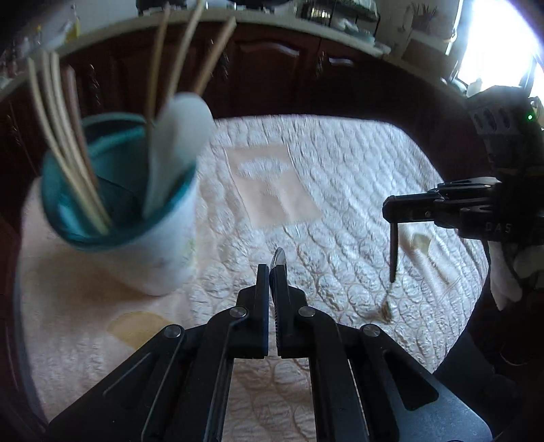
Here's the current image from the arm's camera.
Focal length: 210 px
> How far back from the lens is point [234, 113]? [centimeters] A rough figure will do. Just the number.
73
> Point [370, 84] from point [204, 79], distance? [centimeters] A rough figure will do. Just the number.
109
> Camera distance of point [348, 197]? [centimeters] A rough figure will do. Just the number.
31
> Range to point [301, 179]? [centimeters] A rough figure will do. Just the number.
31
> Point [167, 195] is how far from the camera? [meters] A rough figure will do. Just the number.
0.13
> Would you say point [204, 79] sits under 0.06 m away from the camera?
No
